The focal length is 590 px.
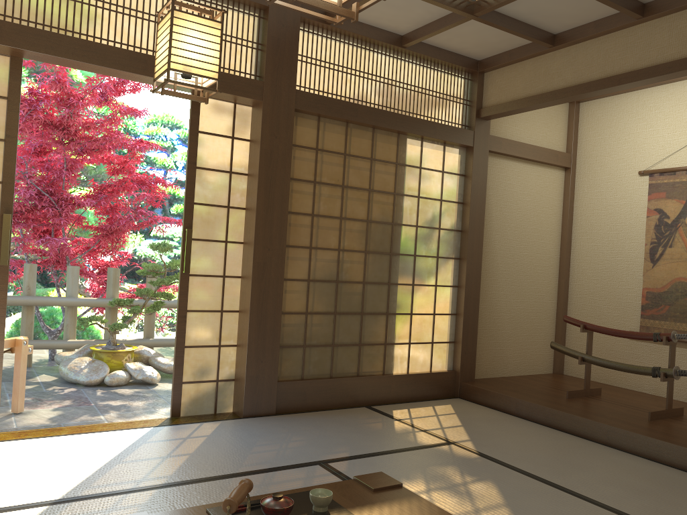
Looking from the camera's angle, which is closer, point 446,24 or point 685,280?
point 446,24

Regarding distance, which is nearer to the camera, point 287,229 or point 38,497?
point 38,497

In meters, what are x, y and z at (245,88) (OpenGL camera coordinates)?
(-0.67, 1.17, -4.11)

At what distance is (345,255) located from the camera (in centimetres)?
469

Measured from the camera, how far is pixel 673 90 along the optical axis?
5.24m

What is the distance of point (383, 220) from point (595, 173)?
7.93ft

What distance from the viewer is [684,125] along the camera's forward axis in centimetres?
515

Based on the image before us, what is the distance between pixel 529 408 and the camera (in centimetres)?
463

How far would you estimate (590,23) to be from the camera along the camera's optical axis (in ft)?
14.3

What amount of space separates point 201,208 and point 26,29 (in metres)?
1.47

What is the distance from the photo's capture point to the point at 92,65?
3594 millimetres

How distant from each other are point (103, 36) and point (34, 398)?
113 inches

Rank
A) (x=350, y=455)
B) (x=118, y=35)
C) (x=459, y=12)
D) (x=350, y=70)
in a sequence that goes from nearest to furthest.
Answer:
(x=350, y=455), (x=118, y=35), (x=459, y=12), (x=350, y=70)

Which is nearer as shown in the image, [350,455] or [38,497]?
[38,497]

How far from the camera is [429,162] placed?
5.13 metres

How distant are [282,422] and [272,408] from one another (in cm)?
23

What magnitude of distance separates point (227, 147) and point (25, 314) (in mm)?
3131

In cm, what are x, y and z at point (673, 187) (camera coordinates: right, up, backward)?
(288, 61, -518)

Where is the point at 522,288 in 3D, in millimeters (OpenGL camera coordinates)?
(1735, -296, -5773)

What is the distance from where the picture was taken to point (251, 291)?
13.7ft

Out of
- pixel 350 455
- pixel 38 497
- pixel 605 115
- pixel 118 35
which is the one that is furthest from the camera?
pixel 605 115

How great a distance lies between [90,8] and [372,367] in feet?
10.6

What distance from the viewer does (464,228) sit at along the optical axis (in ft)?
17.4
